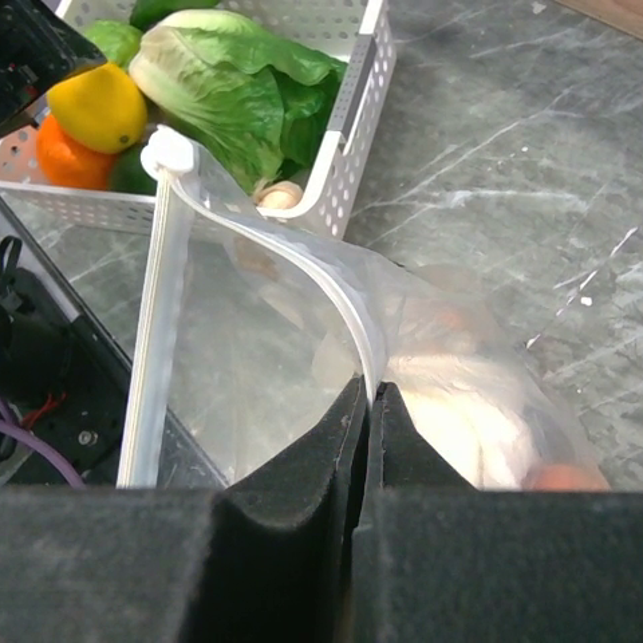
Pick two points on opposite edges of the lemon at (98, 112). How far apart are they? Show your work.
True size ≈ 6.1 cm
Endpoints: (64, 130), (140, 92)
Size in the image = √((140 - 64)² + (130 - 92)²) = 85 px
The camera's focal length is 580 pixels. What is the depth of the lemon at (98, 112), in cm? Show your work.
Depth = focal length · true size / size in the image = 580 · 6.1 / 85 = 41.6 cm
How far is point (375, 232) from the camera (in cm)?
43.9
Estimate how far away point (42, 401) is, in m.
0.437
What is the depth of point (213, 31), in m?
0.419
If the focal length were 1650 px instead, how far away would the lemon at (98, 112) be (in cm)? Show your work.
Depth = focal length · true size / size in the image = 1650 · 6.1 / 85 = 118.4 cm
